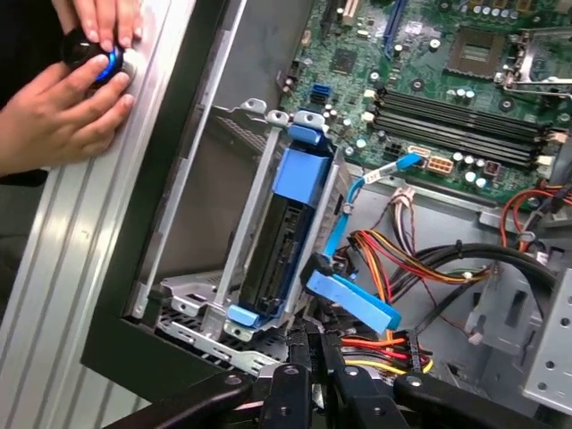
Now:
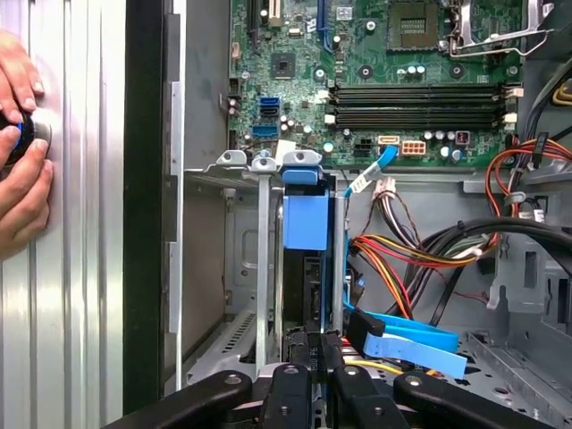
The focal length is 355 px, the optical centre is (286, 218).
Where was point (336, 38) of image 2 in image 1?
[398, 47]
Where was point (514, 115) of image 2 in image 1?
[548, 158]
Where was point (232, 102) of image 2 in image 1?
[288, 81]
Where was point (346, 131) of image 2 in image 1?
[381, 133]
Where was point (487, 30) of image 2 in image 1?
[549, 73]
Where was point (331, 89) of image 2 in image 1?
[378, 91]
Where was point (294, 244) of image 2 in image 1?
[281, 190]
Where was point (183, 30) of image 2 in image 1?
out of view
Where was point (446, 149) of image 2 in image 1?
[472, 175]
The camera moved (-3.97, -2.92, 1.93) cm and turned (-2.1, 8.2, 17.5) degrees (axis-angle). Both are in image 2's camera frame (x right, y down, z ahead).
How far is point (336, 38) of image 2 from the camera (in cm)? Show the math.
In image 1: (398, 47)
Lens distortion: small
With the camera's turn undone = (398, 47) rotated by (2.1, -8.2, -17.5) degrees = (289, 17)
Parallax in x = 289 - 336 = -47 px
Pixels from centre = 289 - 286 = 3 px
Depth = (focal length · move right - pixels from centre · move ahead) / parallax = (355 · (-3.97) - 3 · 1.93) / (-47) = (-1409.35 - 5.79) / (-47) = -1415.14 / (-47) = 30.1 cm
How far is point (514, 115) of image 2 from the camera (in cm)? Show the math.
In image 1: (548, 158)
Lens distortion: small
With the camera's turn undone = (548, 158) rotated by (2.1, -8.2, -17.5) degrees = (451, 87)
Parallax in x = 451 - 514 = -63 px
Pixels from centre = 451 - 286 = 165 px
Depth = (focal length · move right - pixels from centre · move ahead) / parallax = (355 · (-3.97) - 165 · 1.93) / (-63) = (-1409.35 - 318.45) / (-63) = -1727.8 / (-63) = 27.4 cm
